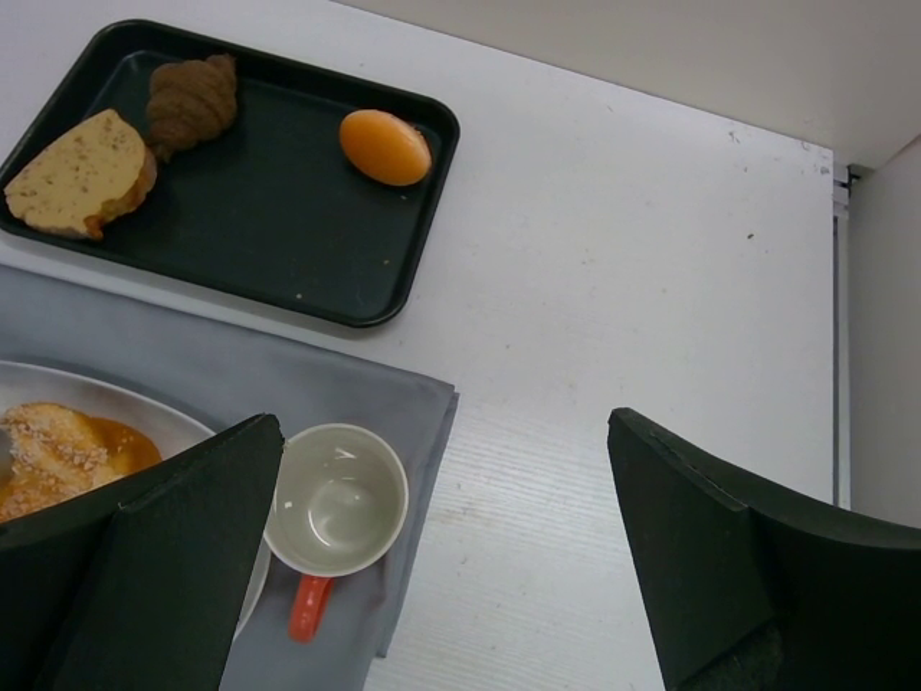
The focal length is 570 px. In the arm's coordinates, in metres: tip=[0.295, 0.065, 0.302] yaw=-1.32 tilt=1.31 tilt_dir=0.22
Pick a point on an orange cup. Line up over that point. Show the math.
Orange cup: pixel (338, 497)
Where the gripper would land: (412, 539)
Offset right in the image ≈ -0.048 m
Offset up in the image ≈ 0.019 m
Image right, in the arm's axes = (cos(yaw), sin(yaw)) = (cos(-1.32), sin(-1.32)) = (0.248, -0.969)
Image up, in the arm's axes = (-sin(yaw), cos(yaw)) = (0.969, 0.248)
Move = offset right · image right + offset up · image up = -0.048 · (0.248, -0.969) + 0.019 · (0.969, 0.248) = (0.007, 0.051) m
New position = tip + move = (0.295, 0.065) + (0.007, 0.051) = (0.302, 0.116) m
Length of the move = √(0.007² + 0.051²) = 0.051 m
Lined up before the move (within 0.02 m)? 0.051 ≥ 0.02, so no
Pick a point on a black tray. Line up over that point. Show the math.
Black tray: pixel (288, 295)
Where the gripper would land: (412, 539)
Offset right in the image ≈ -0.104 m
Offset up in the image ≈ 0.186 m
Image right, in the arm's axes = (cos(yaw), sin(yaw)) = (cos(-1.32), sin(-1.32)) = (0.248, -0.969)
Image up, in the arm's axes = (-sin(yaw), cos(yaw)) = (0.969, 0.248)
Move = offset right · image right + offset up · image up = -0.104 · (0.248, -0.969) + 0.186 · (0.969, 0.248) = (0.154, 0.147) m
New position = tip + move = (0.295, 0.065) + (0.154, 0.147) = (0.449, 0.212) m
Length of the move = √(0.154² + 0.147²) = 0.213 m
Lined up before the move (within 0.02 m)? 0.213 ≥ 0.02, so no
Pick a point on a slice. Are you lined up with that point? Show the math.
Slice: pixel (79, 173)
Where the gripper would land: (412, 539)
Offset right in the image ≈ -0.271 m
Offset up in the image ≈ 0.269 m
Image right, in the arm's axes = (cos(yaw), sin(yaw)) = (cos(-1.32), sin(-1.32)) = (0.248, -0.969)
Image up, in the arm's axes = (-sin(yaw), cos(yaw)) = (0.969, 0.248)
Move = offset right · image right + offset up · image up = -0.271 · (0.248, -0.969) + 0.269 · (0.969, 0.248) = (0.193, 0.329) m
New position = tip + move = (0.295, 0.065) + (0.193, 0.329) = (0.488, 0.394) m
Length of the move = √(0.193² + 0.329²) = 0.381 m
Lined up (within 0.02 m)? 0.381 ≥ 0.02, so no
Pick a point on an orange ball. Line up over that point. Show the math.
Orange ball: pixel (384, 147)
Where the gripper would land: (412, 539)
Offset right in the image ≈ -0.033 m
Offset up in the image ≈ 0.305 m
Image right, in the arm's axes = (cos(yaw), sin(yaw)) = (cos(-1.32), sin(-1.32)) = (0.248, -0.969)
Image up, in the arm's axes = (-sin(yaw), cos(yaw)) = (0.969, 0.248)
Move = offset right · image right + offset up · image up = -0.033 · (0.248, -0.969) + 0.305 · (0.969, 0.248) = (0.287, 0.108) m
New position = tip + move = (0.295, 0.065) + (0.287, 0.108) = (0.582, 0.173) m
Length of the move = √(0.287² + 0.108²) = 0.307 m
Lined up before the move (within 0.02 m)? 0.307 ≥ 0.02, so no
